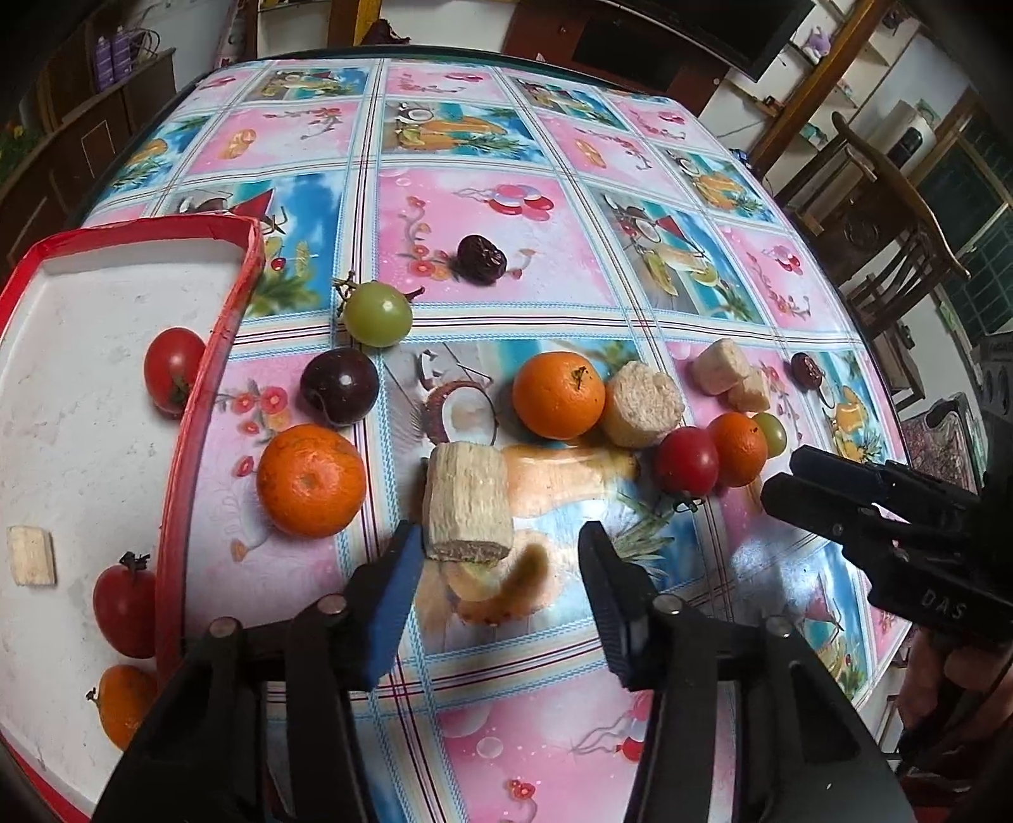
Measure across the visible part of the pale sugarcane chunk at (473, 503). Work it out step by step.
Actual span ≈ 2.7 cm
Edges: (423, 503), (509, 503)
Apparent span = 509 - 423 = 86 px
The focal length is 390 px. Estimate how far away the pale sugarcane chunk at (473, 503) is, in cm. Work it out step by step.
Distance = focal length · actual span / apparent span = 390 · 2.7 / 86 = 12.2 cm
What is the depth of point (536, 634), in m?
0.127
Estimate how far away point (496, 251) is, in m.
0.173
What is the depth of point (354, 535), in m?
0.125
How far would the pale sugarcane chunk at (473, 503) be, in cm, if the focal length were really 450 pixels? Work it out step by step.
Distance = focal length · actual span / apparent span = 450 · 2.7 / 86 = 14.1 cm
